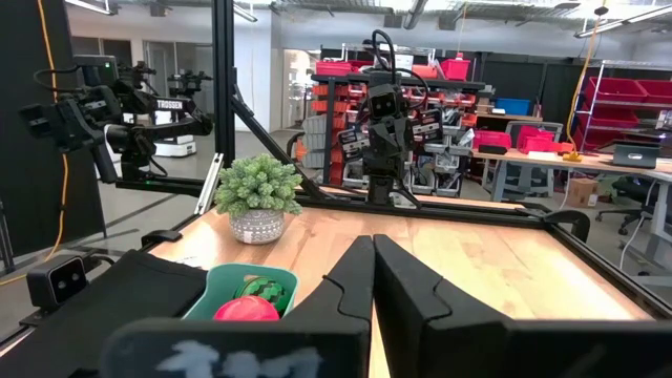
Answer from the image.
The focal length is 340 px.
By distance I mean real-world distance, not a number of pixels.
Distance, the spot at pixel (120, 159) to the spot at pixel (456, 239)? ~0.76 m.
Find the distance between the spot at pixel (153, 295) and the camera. ~0.39 m.
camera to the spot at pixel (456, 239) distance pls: ~0.63 m.
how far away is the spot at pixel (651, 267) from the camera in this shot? ~2.18 m.
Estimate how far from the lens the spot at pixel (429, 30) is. ~4.32 m.
